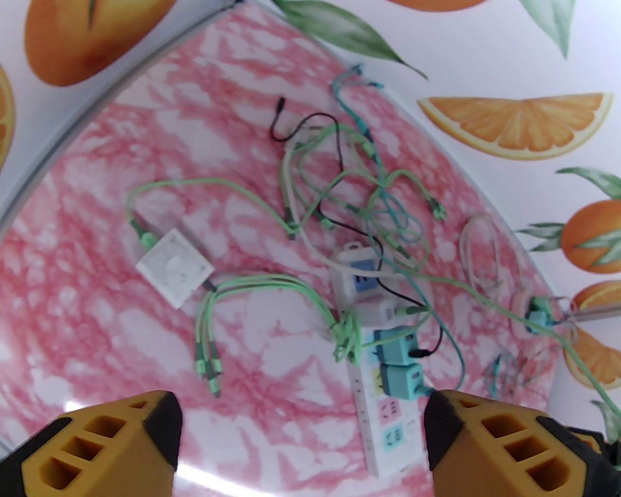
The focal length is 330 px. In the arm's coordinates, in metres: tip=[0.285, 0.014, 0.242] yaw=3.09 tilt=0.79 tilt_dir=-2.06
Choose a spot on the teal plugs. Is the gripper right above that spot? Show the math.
Teal plugs: pixel (396, 346)
Where the gripper would land: (188, 346)
Error right in the picture ≈ 0.199 m
Error up in the picture ≈ -0.001 m
Picture right, in the arm's axes = (cos(yaw), sin(yaw)) = (cos(3.09), sin(3.09)) = (-0.999, 0.052)
Picture up, in the arm's axes = (-sin(yaw), cos(yaw)) = (-0.052, -0.999)
Move = error right · picture right + error up · picture up = 0.199 · (-0.999, 0.052) + (-0.001) · (-0.052, -0.999) = (-0.199, 0.011) m
Goal = tip + move = (0.285, 0.014) + (-0.199, 0.011) = (0.086, 0.025) m
Distance to move = √((-0.199)² + 0.011²) = 0.199 m
Lined up (within 0.02 m)? 0.199 ≥ 0.02, so no
